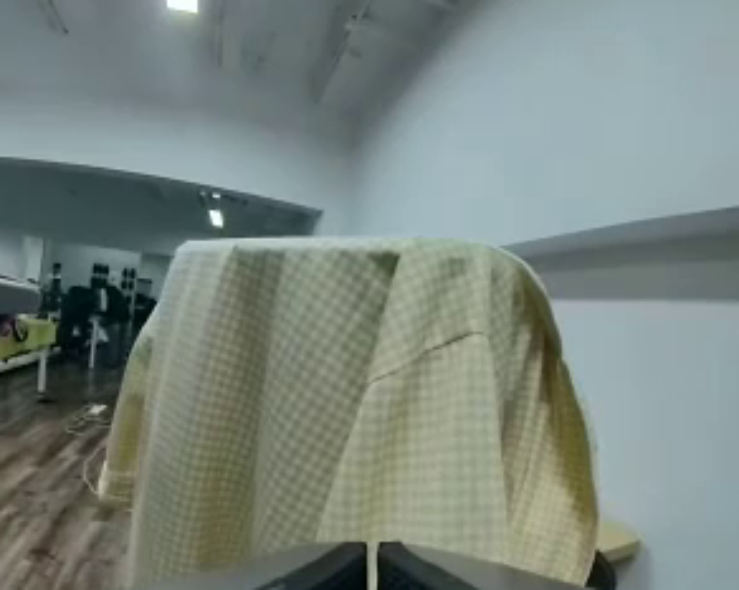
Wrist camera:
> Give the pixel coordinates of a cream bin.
I'd need a view that shows the cream bin, and this one doesn't.
> Next: the shirt @ 330,421 or the spot at 49,277, which is closer to the camera?
The shirt @ 330,421.
> I want to know how far the spot at 310,393 is from the camera.
Roughly 20cm.
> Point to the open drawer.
I can't find the open drawer in this picture.
